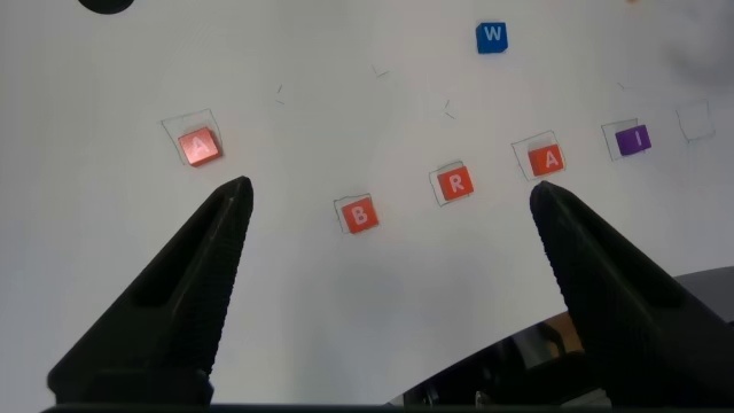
<question>Exceeds 0.5 in in width: the orange block at (200, 147)? (yes/no)</question>
<answer>yes</answer>
<question>I'd like the distance from the camera to the orange block at (200, 147). (in inches)</question>
<answer>14 in</answer>
